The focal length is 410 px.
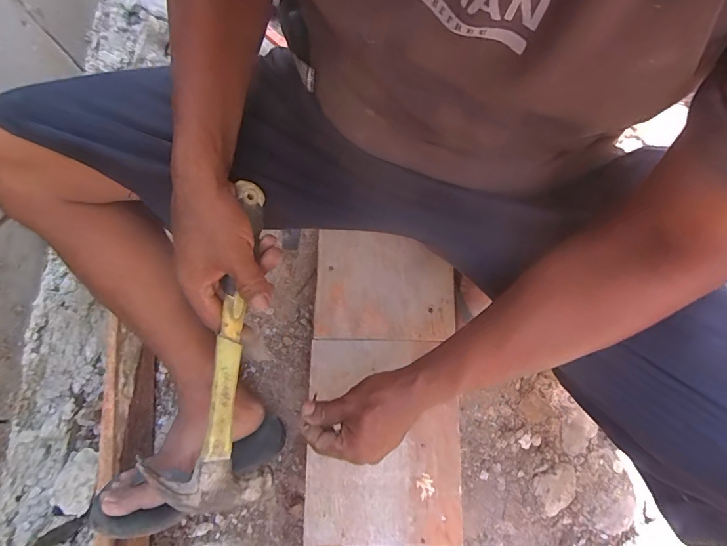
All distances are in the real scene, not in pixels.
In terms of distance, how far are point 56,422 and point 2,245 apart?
265mm

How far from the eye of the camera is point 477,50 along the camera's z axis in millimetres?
220

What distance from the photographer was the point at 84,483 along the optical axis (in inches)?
23.11

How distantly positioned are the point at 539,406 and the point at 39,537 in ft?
2.396

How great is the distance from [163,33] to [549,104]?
2.640 feet

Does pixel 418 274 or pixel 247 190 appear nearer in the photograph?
pixel 247 190

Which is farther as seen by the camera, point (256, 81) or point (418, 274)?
point (418, 274)

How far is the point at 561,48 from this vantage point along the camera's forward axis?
7.13 inches

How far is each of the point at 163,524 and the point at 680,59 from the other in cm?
66.6

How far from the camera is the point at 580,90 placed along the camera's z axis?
0.202 metres

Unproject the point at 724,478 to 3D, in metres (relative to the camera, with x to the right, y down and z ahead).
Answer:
(0.248, 0.141, 0.280)

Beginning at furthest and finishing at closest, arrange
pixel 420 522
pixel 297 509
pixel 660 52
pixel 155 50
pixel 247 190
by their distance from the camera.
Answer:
pixel 155 50
pixel 297 509
pixel 420 522
pixel 247 190
pixel 660 52

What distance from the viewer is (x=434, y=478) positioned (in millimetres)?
473

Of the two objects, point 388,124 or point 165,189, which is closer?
point 388,124

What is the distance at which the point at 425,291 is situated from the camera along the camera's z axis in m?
0.531

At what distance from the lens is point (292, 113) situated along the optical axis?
0.394 meters

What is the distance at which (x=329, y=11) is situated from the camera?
0.863 feet

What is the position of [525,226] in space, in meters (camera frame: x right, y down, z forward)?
(0.142, -0.041, 0.356)

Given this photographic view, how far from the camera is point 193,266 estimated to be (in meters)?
0.326

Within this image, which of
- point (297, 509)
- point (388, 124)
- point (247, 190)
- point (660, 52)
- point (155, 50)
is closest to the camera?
point (660, 52)

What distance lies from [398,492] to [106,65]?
86.0 cm

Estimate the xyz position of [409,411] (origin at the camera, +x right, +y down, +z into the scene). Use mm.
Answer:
(41, 124, 364)

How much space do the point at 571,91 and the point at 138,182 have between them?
427 millimetres
